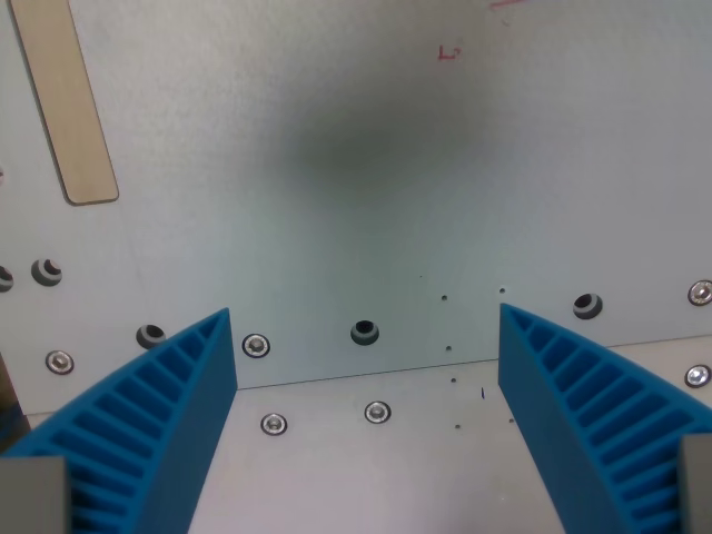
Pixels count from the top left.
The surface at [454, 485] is 0.0 inches above the tabletop.
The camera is 15.1 inches above the tabletop.
